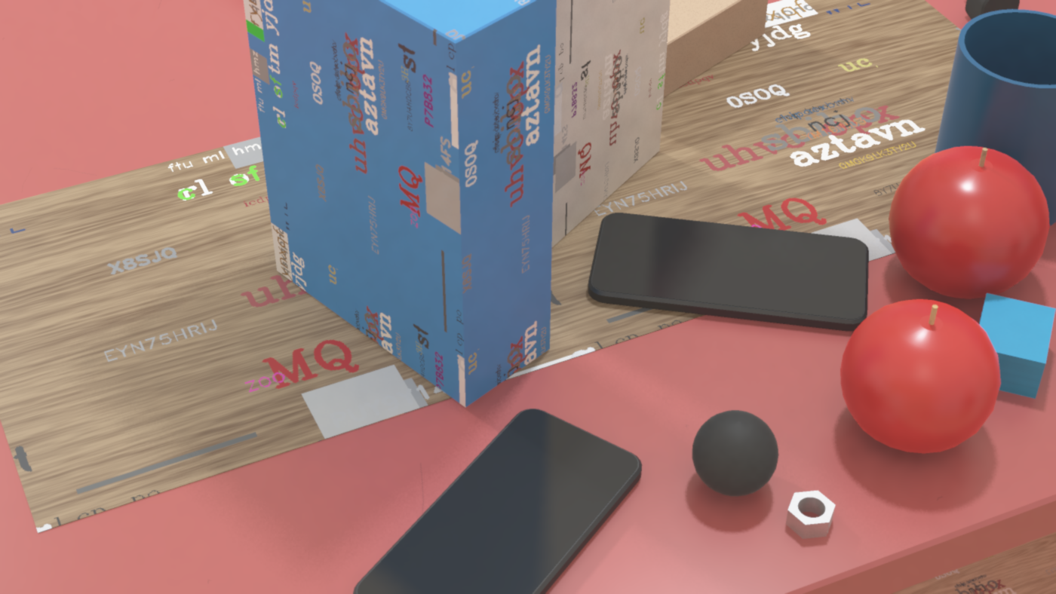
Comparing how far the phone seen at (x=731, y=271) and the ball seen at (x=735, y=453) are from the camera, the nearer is the ball.
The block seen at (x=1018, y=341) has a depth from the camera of 0.83 m.
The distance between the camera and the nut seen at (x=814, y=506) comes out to 0.77 m.
